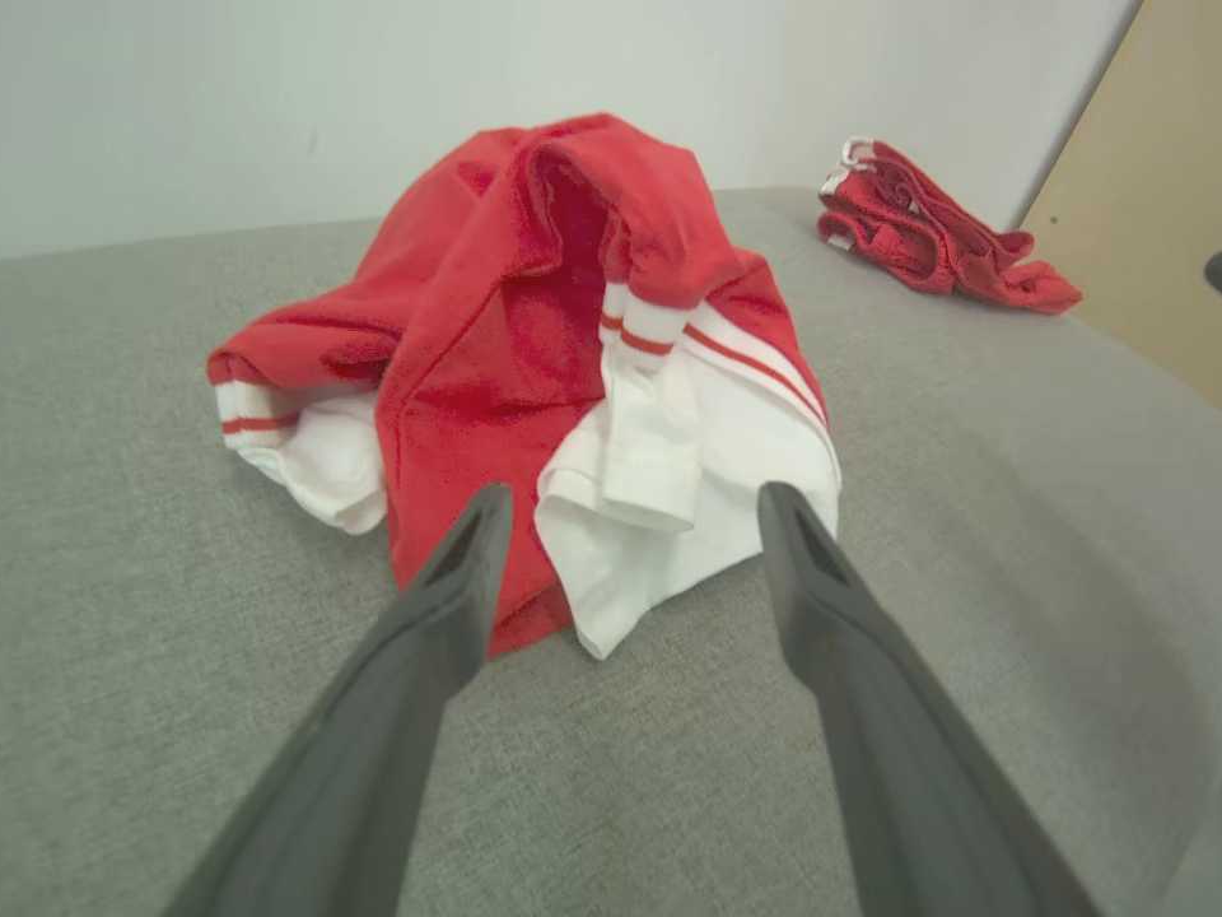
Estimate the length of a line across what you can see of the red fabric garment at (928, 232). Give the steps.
Actual span ≈ 20.0 cm
Edges: (830, 178), (1068, 309)
Apparent span = √((1068 - 830)² + (309 - 178)²) = 272 px
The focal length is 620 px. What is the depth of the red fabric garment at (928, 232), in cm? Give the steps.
Depth = focal length × actual span / apparent span = 620 × 20.0 / 272 = 45.6 cm
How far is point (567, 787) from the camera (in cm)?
15.3
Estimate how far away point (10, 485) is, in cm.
17.5
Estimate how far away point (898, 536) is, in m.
0.239
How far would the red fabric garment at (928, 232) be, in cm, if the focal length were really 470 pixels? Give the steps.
Depth = focal length × actual span / apparent span = 470 × 20.0 / 272 = 34.6 cm
